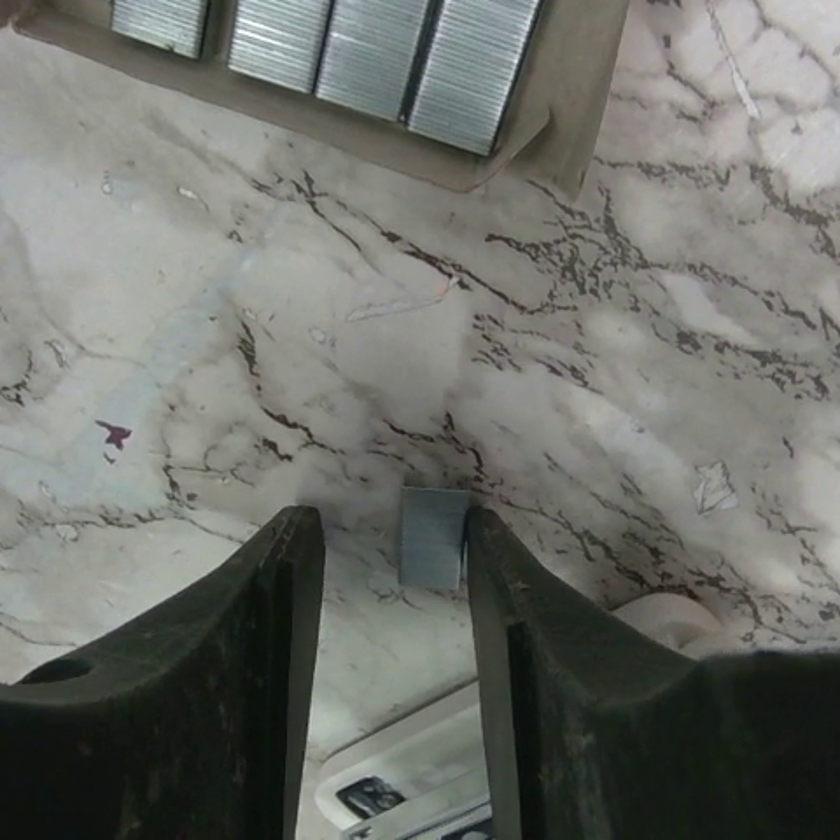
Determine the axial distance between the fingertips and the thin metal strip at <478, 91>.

The thin metal strip at <478, 91> is 2 cm ahead.

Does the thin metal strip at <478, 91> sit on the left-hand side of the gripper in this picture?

no

